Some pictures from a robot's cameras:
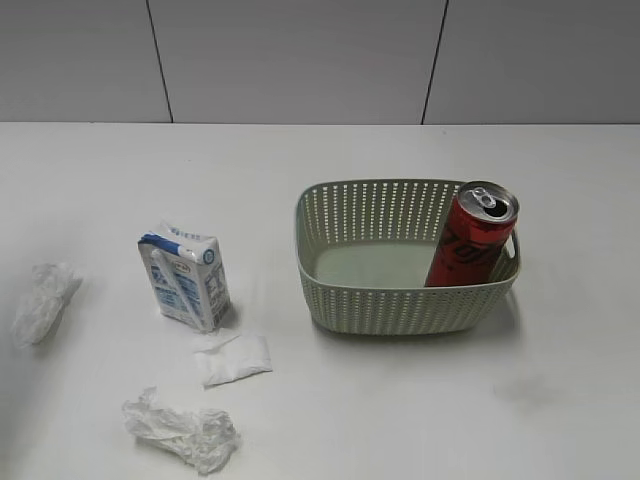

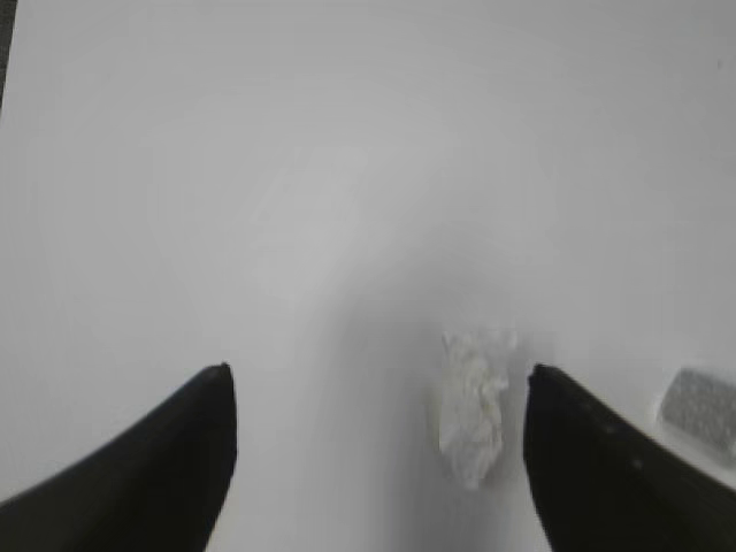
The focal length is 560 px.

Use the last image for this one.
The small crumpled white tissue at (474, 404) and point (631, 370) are 4.1 inches apart.
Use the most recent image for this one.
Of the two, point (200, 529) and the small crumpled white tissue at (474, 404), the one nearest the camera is point (200, 529).
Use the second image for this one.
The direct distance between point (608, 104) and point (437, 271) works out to 6.1 inches.
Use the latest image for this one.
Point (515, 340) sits 14.3 inches from the camera.
